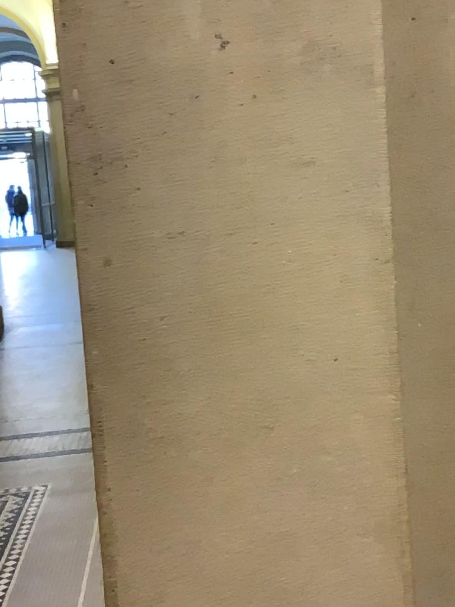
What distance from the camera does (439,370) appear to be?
69.1 inches

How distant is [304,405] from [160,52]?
2.10ft

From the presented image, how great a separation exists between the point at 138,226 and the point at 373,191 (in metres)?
0.40

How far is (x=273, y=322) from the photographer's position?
1.58 m

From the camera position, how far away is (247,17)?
1511 mm

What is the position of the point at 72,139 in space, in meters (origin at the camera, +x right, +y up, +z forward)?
(-0.26, 0.28, 1.58)

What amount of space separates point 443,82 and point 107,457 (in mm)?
903

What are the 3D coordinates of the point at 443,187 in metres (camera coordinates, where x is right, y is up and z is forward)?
(0.40, 0.22, 1.70)

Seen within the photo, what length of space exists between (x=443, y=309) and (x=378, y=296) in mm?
222

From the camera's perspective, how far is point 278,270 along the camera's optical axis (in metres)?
1.57

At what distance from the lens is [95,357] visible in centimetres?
159

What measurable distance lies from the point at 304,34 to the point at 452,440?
83cm

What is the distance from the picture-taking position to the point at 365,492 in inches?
64.4

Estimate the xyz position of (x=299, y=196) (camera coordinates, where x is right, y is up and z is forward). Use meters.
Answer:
(0.12, 0.18, 1.56)

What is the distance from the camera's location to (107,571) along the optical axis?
5.30ft

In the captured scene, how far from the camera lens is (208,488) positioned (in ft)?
5.30

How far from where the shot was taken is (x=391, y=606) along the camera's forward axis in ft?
5.47
